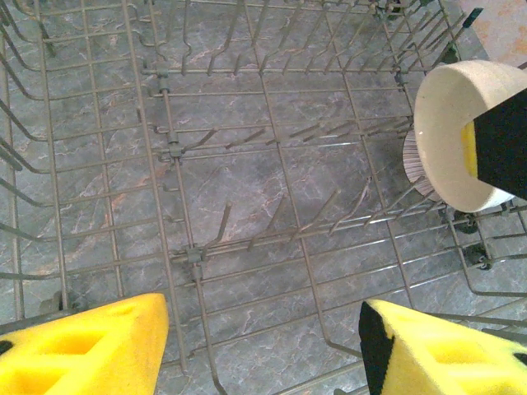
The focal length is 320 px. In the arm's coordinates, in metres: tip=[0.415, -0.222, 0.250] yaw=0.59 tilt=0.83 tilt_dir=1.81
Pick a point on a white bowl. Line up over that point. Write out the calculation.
White bowl: at (456, 92)
Going straight down, the gripper lands at: (180, 307)
Offset right in the image ≈ 0.179 m
Offset up in the image ≈ 0.157 m
Image right, in the arm's axes = (cos(yaw), sin(yaw)) = (cos(0.59), sin(0.59)) = (0.831, 0.556)
Image up, in the arm's axes = (-sin(yaw), cos(yaw)) = (-0.556, 0.831)
Move = offset right × image right + offset up × image up = 0.179 × (0.831, 0.556) + 0.157 × (-0.556, 0.831) = (0.061, 0.230) m
Goal = tip + move = (0.415, -0.222) + (0.061, 0.230) = (0.476, 0.008) m
Distance to move = √(0.061² + 0.230²) = 0.238 m
Lined up already (within 0.02 m)? 0.238 ≥ 0.02, so no
